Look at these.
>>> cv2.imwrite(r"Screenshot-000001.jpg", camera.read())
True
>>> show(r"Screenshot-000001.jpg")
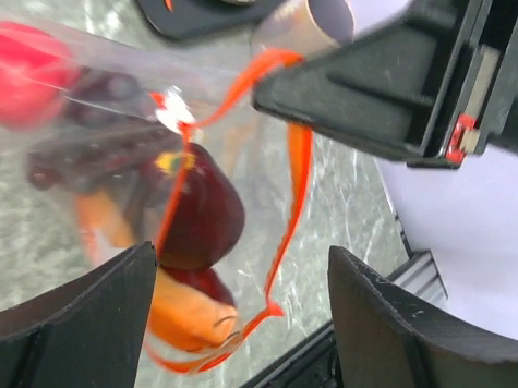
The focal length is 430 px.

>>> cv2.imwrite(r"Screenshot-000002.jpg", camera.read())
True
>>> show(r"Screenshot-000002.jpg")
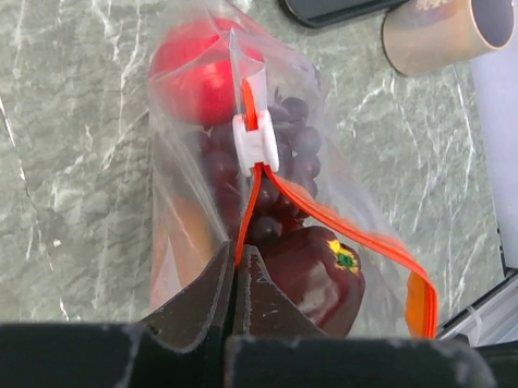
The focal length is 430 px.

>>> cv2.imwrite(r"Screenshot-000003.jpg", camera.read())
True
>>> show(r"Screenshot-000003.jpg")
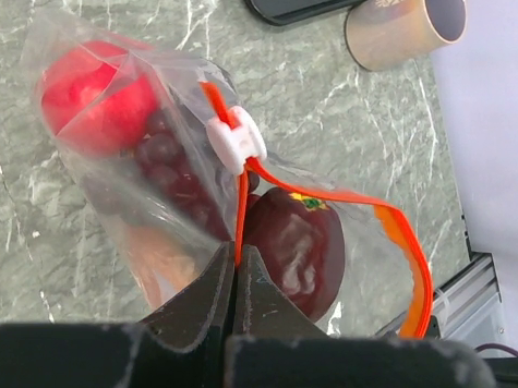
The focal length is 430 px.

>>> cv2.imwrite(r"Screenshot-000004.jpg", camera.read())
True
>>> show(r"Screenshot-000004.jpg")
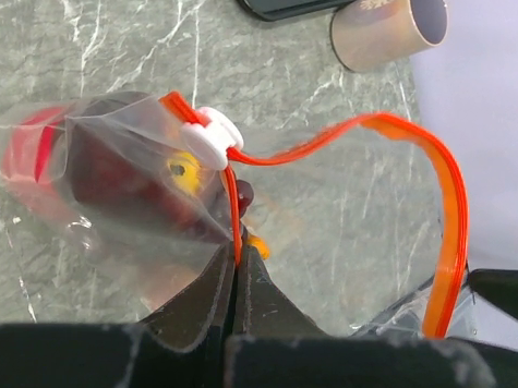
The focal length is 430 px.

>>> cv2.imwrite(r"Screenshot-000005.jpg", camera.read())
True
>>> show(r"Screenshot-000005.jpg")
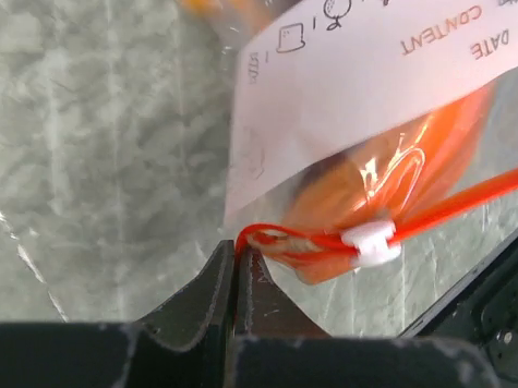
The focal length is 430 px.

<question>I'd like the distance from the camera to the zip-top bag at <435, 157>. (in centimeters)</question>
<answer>around 14.1 cm</answer>
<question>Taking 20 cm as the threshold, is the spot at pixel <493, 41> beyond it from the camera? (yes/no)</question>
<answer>no</answer>
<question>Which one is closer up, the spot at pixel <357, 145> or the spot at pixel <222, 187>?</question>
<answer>the spot at pixel <357, 145></answer>
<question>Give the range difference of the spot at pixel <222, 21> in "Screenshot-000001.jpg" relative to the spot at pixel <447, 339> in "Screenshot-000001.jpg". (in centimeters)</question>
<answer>around 49.6 cm</answer>
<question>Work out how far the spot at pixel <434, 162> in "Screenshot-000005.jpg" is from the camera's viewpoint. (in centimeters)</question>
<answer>around 14.1 cm</answer>
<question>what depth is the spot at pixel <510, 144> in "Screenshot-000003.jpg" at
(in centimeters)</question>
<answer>around 64.6 cm</answer>
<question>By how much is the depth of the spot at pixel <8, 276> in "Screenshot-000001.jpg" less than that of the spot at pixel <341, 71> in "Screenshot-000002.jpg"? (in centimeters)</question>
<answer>12.2 cm</answer>
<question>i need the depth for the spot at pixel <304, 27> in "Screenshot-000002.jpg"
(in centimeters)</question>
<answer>around 45.6 cm</answer>
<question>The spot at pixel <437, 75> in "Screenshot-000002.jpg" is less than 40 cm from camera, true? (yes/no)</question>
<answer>no</answer>
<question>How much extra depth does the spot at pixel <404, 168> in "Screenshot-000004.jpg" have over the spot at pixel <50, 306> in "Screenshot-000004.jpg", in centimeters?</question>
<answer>around 31.5 cm</answer>
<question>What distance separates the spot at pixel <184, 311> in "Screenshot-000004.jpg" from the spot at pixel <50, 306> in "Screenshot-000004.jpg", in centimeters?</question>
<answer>around 29.3 cm</answer>
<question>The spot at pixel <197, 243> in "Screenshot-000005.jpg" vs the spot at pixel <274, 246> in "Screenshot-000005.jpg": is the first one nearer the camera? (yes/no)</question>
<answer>no</answer>
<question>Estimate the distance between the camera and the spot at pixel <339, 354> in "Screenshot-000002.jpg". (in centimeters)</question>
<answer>around 3.2 cm</answer>
